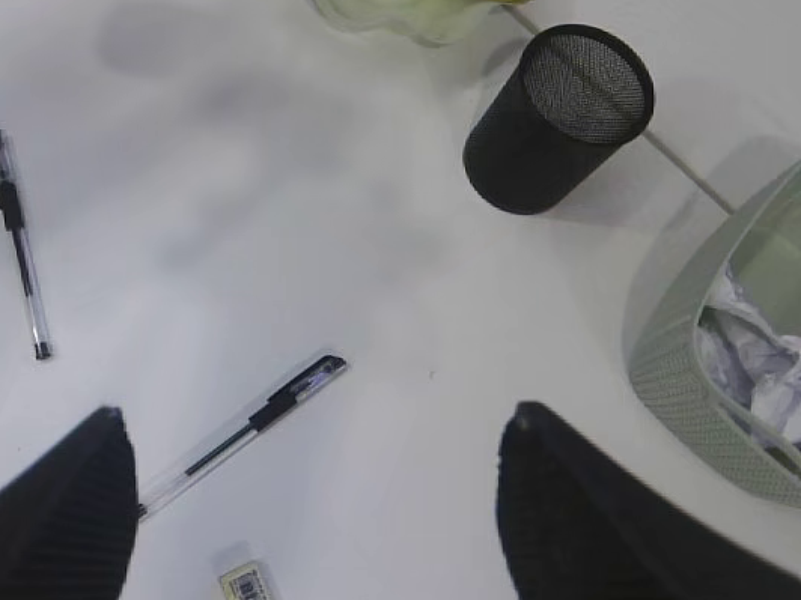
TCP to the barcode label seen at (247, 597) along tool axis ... 7.6 inches.
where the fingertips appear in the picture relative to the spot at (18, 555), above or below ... Above.
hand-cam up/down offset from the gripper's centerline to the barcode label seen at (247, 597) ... 9.9 inches down.
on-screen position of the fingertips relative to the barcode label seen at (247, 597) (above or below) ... Above.
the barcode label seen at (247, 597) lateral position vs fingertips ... 1.3 inches to the left.
